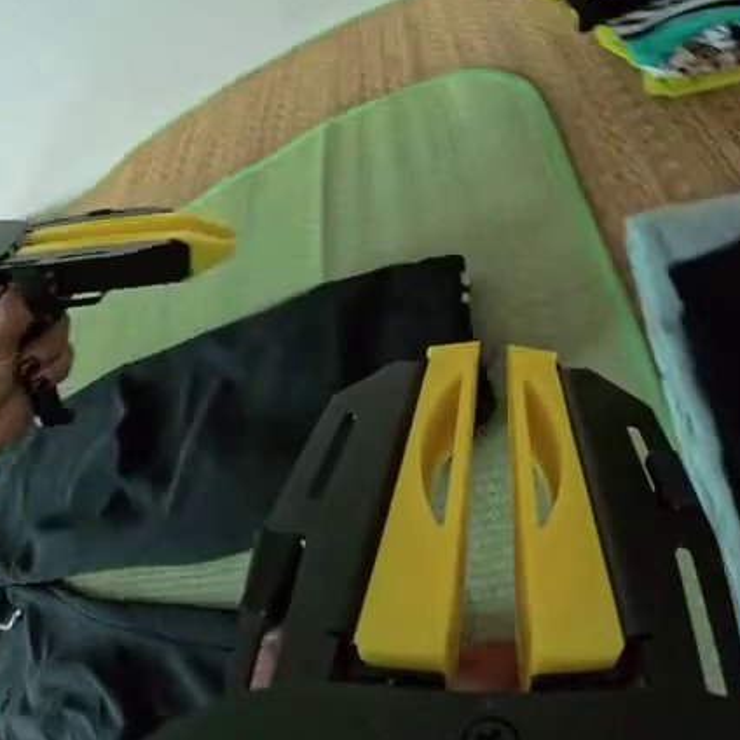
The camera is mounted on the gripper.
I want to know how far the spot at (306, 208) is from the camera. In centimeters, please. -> 52.2
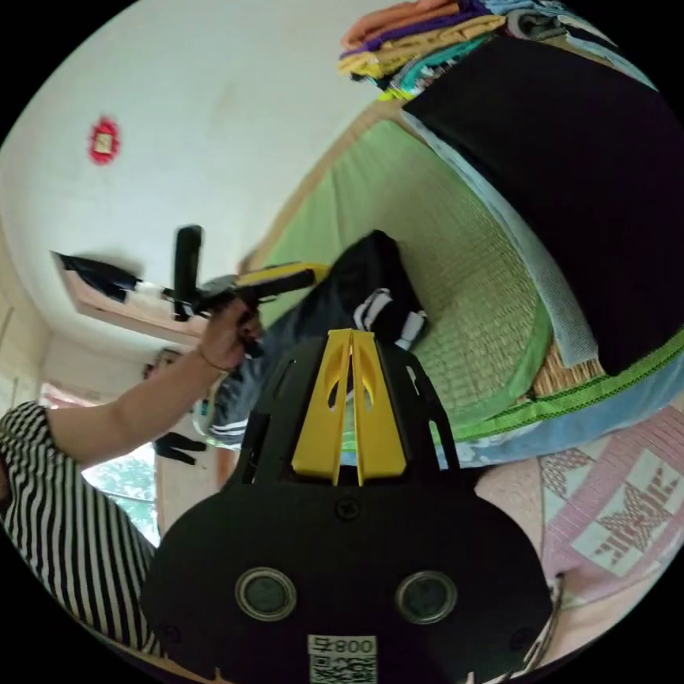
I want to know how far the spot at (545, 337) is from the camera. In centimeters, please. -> 16.4
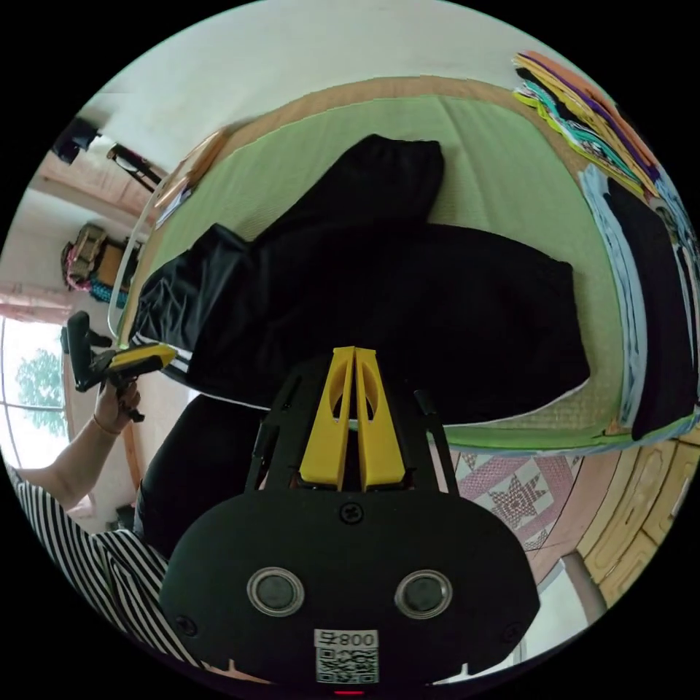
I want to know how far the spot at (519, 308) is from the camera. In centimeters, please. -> 19.3
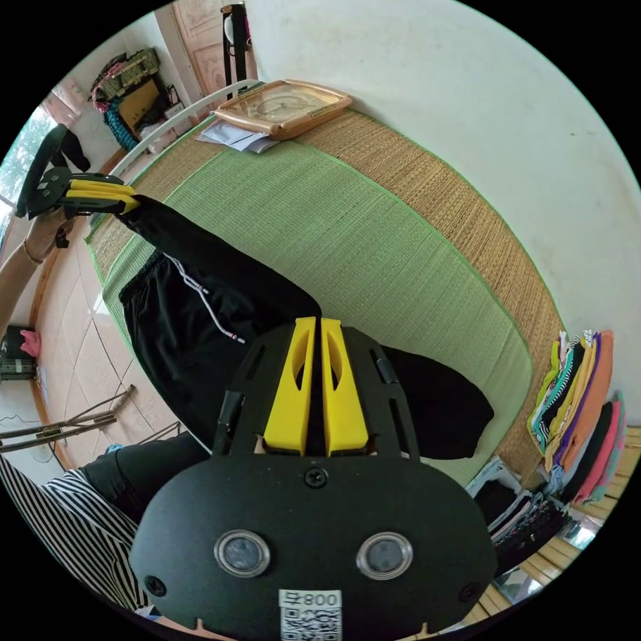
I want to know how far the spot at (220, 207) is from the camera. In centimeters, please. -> 57.6
